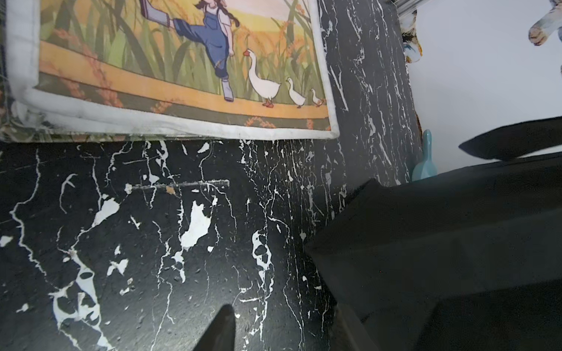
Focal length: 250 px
distance from camera to pixel [102, 185]: 200 mm
dist pixel [284, 312] to pixel [340, 67]: 386 mm
camera distance difference pixel [295, 202] vs pixel [201, 303]: 95 mm
3D dist pixel [102, 185] to pixel [201, 303]: 129 mm
distance from camera to pixel [558, 184]: 195 mm
